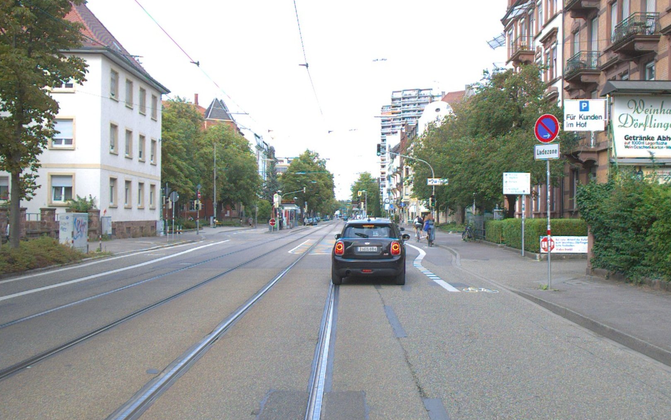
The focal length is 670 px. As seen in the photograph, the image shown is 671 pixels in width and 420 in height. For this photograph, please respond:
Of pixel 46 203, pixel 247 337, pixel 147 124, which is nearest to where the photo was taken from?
pixel 247 337

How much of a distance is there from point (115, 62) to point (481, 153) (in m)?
21.9

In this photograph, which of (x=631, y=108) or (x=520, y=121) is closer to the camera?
(x=631, y=108)

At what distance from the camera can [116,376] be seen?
6.49 meters

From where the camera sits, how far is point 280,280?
16.7 m

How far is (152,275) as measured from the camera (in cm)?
1773

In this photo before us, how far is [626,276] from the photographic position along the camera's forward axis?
14884mm

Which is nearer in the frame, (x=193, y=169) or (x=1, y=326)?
(x=1, y=326)

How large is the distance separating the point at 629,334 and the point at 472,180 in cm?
2467

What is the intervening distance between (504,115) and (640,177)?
20316 mm

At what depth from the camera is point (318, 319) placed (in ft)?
33.3

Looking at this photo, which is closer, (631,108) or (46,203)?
(631,108)

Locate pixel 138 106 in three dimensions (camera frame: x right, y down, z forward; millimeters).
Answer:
(-12889, -6439, 44442)

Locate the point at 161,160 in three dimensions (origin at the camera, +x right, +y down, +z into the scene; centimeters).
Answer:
(-1489, -402, 5809)

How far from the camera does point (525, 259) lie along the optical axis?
23197mm

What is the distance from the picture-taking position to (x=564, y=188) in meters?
37.4

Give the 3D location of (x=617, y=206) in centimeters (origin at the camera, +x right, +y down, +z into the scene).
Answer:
(624, -6, 1449)

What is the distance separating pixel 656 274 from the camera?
44.2 feet

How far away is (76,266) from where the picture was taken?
21606 millimetres

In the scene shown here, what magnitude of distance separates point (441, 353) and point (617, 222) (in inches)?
351

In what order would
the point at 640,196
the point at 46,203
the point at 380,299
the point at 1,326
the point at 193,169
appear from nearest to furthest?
the point at 1,326
the point at 380,299
the point at 640,196
the point at 46,203
the point at 193,169

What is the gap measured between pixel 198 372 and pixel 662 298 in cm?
902

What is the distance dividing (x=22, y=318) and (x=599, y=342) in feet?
27.9
